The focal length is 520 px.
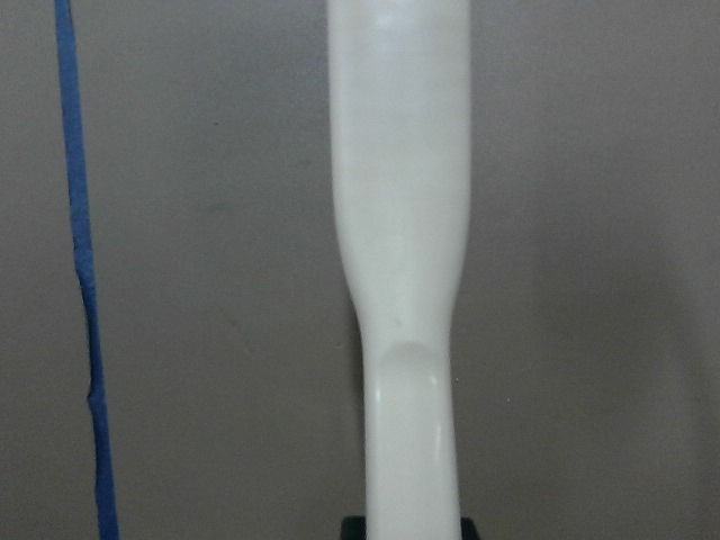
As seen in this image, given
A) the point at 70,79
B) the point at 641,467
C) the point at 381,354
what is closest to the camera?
the point at 381,354

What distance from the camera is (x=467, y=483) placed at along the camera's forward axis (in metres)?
0.250

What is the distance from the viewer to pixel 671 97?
248 millimetres

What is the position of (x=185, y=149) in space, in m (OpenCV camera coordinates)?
(-0.089, -0.060, 0.261)

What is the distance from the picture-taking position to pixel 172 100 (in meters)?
0.262

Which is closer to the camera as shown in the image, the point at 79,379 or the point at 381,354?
the point at 381,354

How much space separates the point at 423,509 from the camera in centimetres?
12.7

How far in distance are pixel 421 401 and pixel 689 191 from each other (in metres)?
0.194

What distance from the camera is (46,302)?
0.265m

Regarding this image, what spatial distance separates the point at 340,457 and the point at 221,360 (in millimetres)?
75

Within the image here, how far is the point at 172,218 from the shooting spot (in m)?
0.261

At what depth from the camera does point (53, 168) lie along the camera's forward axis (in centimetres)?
26.5

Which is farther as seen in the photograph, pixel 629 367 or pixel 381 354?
pixel 629 367

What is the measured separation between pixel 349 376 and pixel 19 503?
181 millimetres

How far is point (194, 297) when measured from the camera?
260mm

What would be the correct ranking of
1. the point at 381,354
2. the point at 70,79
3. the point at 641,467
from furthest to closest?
1. the point at 70,79
2. the point at 641,467
3. the point at 381,354

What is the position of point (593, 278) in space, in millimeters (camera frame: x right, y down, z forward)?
(111, 5, 248)

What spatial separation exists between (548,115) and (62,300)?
0.259 metres

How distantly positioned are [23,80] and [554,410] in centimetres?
31.4

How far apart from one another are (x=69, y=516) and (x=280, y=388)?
127mm

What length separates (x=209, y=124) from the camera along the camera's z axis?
0.261 metres

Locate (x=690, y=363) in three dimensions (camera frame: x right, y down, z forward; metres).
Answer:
(0.155, 0.045, 0.245)
